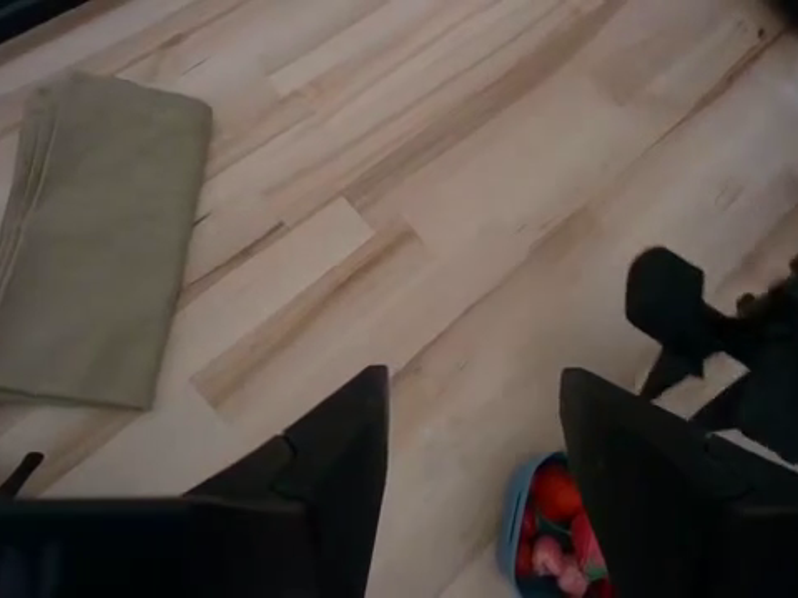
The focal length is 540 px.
Query: Along the direction of approach, how far does the tan cloth seen at (83,276) lie ahead of the tips (centimeters)?
Result: 26
Query: The tan cloth seen at (83,276): left or right of the hand?
Result: left
